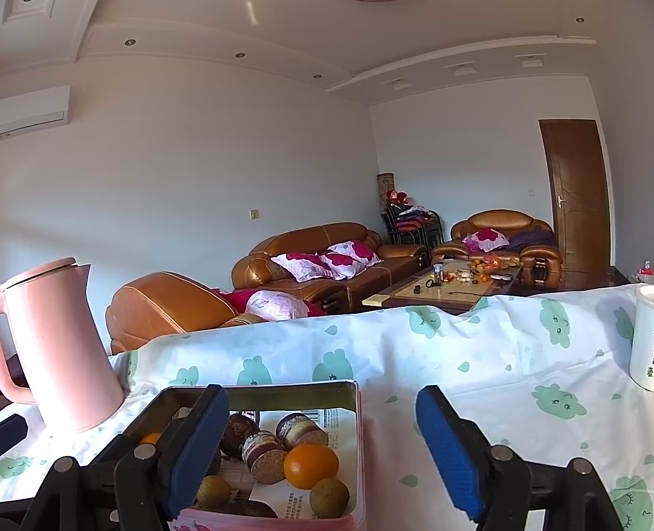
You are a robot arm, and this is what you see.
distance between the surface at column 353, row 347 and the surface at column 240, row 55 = 11.1ft.
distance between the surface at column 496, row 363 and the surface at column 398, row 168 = 15.2ft.
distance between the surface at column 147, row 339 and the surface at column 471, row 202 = 13.6ft.
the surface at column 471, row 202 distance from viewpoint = 13.0ft.
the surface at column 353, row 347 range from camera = 1.1ft.
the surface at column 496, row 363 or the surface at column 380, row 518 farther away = The surface at column 496, row 363.
